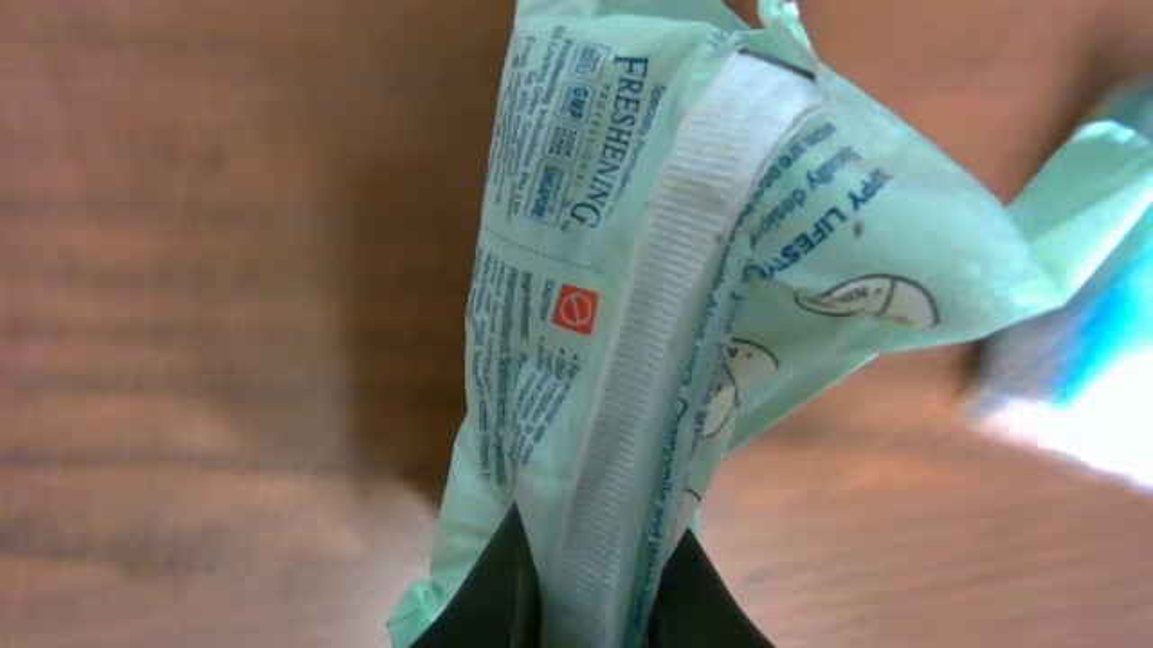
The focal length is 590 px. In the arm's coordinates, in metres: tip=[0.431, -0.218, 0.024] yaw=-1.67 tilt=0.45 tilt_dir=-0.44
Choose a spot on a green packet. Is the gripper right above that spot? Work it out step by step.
Green packet: pixel (743, 240)
Going straight down, the gripper lands at: (575, 531)
Gap right in the image ≈ 0.010 m
Gap up in the image ≈ 0.044 m
Image right, in the arm's axes = (cos(yaw), sin(yaw)) = (cos(-1.67), sin(-1.67)) = (-0.099, -0.995)
Image up, in the arm's axes = (-sin(yaw), cos(yaw)) = (0.995, -0.099)
Move = gap right * image right + gap up * image up = 0.010 * (-0.099, -0.995) + 0.044 * (0.995, -0.099) = (0.043, -0.014) m
Target = tip + move = (0.431, -0.218) + (0.043, -0.014) = (0.474, -0.232) m
Distance to move = sqrt(0.043^2 + (-0.014)^2) = 0.045 m
Lined up (within 0.02 m)? 0.045 >= 0.02, so no
